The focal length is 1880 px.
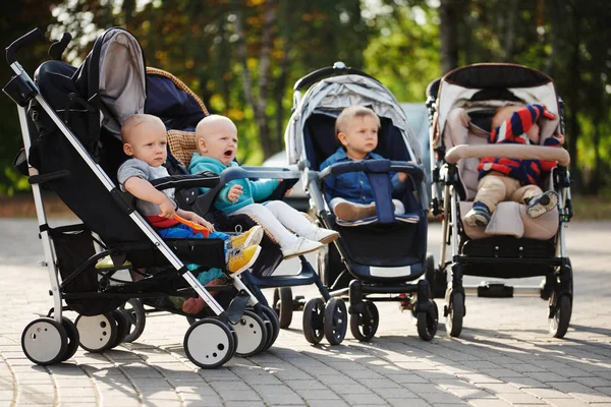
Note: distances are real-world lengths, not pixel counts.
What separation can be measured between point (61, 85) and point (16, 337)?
208cm

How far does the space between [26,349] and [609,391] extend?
10.4 feet

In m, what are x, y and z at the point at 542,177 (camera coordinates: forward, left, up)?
(13.80, -1.73, 0.19)

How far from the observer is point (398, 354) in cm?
1119

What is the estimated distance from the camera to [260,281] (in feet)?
37.1

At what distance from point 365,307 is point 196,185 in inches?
85.6

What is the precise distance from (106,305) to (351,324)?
1.96 meters

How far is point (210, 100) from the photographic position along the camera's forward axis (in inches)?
1945

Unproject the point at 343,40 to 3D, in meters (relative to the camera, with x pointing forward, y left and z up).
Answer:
(39.63, -0.80, 3.44)

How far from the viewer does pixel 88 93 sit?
10.4 meters

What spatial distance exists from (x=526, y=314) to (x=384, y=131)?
6.21ft

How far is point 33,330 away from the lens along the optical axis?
10.3 m

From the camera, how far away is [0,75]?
42.9m

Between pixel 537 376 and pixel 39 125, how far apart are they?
303 cm

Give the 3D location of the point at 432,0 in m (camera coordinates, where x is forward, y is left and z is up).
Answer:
(45.09, -3.03, 4.86)

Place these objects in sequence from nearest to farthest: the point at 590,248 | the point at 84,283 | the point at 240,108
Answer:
the point at 84,283 → the point at 590,248 → the point at 240,108

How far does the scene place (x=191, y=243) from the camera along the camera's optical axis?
10.4m

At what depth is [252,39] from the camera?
51.2 meters

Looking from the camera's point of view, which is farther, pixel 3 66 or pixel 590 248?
pixel 3 66

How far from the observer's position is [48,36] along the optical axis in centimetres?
4054

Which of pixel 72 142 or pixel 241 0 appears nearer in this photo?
pixel 72 142

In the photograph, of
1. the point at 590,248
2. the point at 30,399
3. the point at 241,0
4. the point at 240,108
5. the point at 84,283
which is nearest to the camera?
the point at 30,399

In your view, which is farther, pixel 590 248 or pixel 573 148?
pixel 573 148
